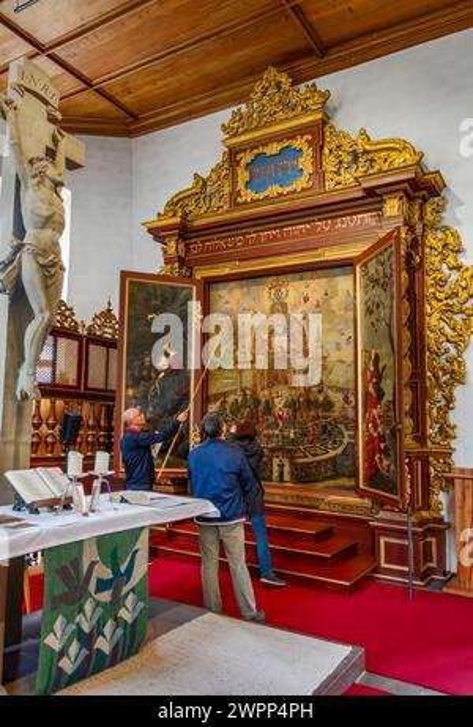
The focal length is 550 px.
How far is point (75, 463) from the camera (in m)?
3.248
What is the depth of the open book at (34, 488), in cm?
334.0
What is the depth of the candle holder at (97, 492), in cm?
339.6
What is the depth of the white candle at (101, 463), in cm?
342.9
